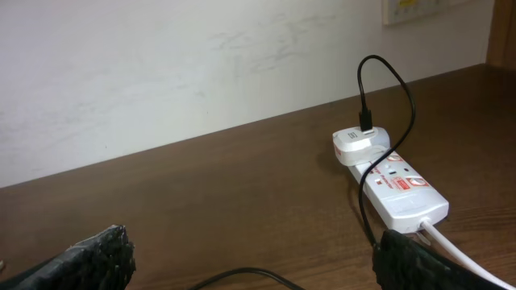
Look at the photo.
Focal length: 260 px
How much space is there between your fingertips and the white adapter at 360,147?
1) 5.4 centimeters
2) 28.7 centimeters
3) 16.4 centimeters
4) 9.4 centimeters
2
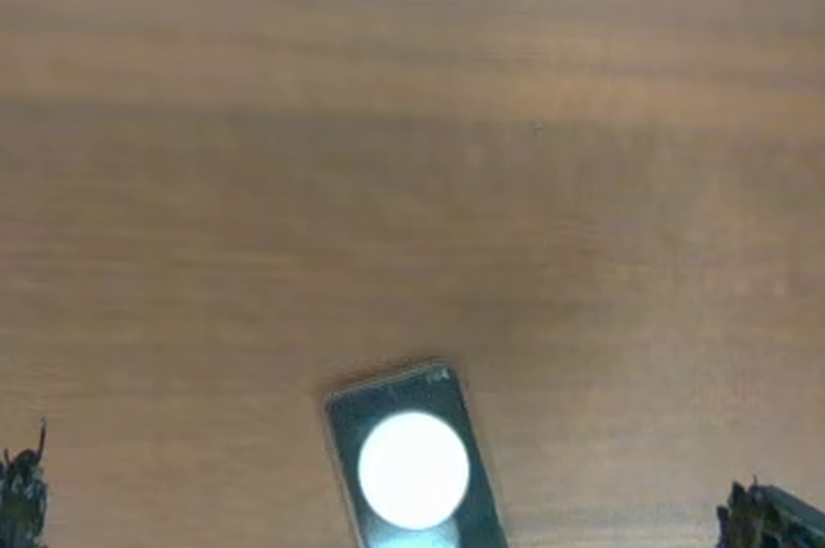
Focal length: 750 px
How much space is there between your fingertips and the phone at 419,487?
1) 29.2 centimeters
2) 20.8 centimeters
1
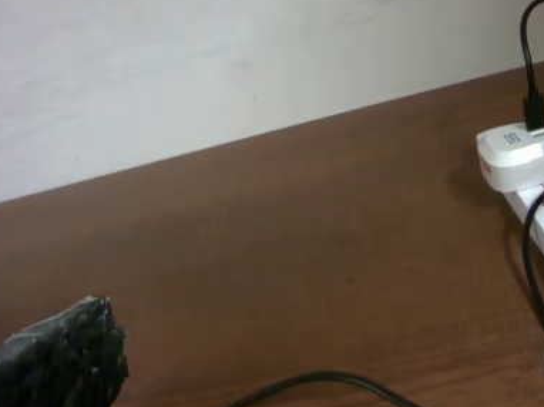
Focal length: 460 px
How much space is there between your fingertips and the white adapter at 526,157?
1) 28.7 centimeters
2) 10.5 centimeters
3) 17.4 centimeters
1
